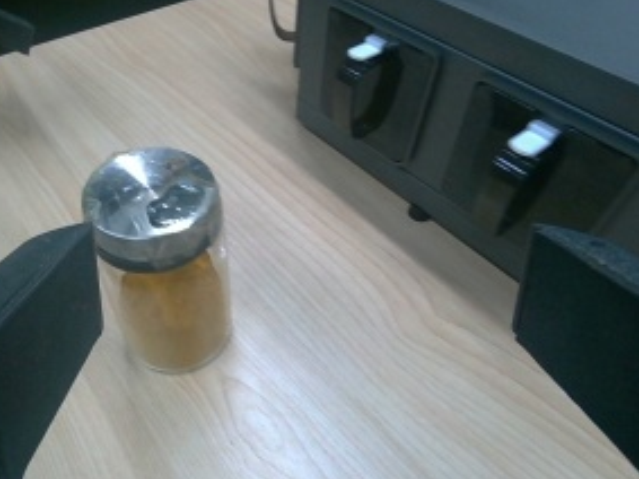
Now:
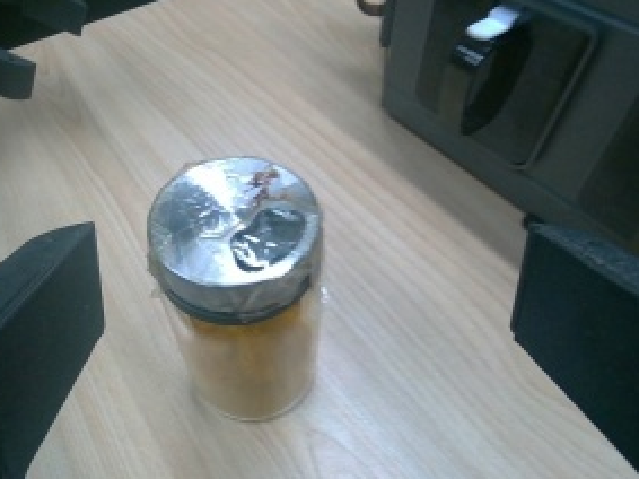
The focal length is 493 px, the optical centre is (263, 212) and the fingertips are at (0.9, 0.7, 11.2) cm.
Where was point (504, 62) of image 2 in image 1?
[385, 80]
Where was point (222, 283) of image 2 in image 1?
[138, 237]
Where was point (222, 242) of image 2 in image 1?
[140, 209]
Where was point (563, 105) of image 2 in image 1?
[424, 112]
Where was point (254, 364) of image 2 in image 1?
[175, 312]
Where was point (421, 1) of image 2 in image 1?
[317, 29]
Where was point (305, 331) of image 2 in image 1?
[218, 284]
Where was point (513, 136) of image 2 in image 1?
[392, 139]
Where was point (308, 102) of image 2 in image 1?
[234, 115]
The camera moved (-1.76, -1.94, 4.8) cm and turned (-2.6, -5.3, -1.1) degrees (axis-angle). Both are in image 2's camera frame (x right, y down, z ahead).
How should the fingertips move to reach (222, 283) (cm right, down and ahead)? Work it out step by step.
In image 1: (138, 237)
Lens distortion: small
With the camera's turn undone = (138, 237) rotated by (2.6, 5.3, 1.1) degrees = (185, 212)
Disparity in y = 212 - 283 = -71 px
Pixels from centre = 212 - 212 = 0 px
Depth = (focal length * move down - pixels from centre * move ahead) / disparity = (493 * (-1.94) - 0 * 4.8) / (-71) = (-956.42 - 0) / (-71) = -956.42 / (-71) = 13.5 cm
Right of the camera = (x - centre x) * depth / focal length = (222 - 263) * 13.5 / 493 = -1.1 cm
Down from the camera = (y - centre y) * depth / focal length = (283 - 212) * 13.5 / 493 = 1.9 cm
From the fingertips = (right, down, depth) - fingertips = (-1.1, 1.9, 13.5) - (0.9, 0.7, 11.2) = (-2.0, 1.2, 2.3) cm
Is that point where the fingertips would close? no
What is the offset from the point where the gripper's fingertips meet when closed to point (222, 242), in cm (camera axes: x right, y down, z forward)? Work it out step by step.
In image 1: (140, 209)
Lens distortion: small
With the camera's turn undone = (140, 209) rotated by (2.6, 5.3, 1.1) degrees = (188, 185)
Disparity in y = 185 - 242 = -57 px
Pixels from centre = 185 - 212 = -27 px
Depth = (focal length * move down - pixels from centre * move ahead) / disparity = (493 * (-1.94) - (-27) * 4.8) / (-57) = (-956.42 - (-129.6)) / (-57) = -826.82 / (-57) = 14.5 cm
Right of the camera = (x - centre x) * depth / focal length = (222 - 263) * 14.5 / 493 = -1.2 cm
Down from the camera = (y - centre y) * depth / focal length = (242 - 212) * 14.5 / 493 = 0.9 cm
From the fingertips = (right, down, depth) - fingertips = (-1.2, 0.9, 14.5) - (0.9, 0.7, 11.2) = (-2.1, 0.2, 3.3) cm
Is that point where the fingertips would close? no
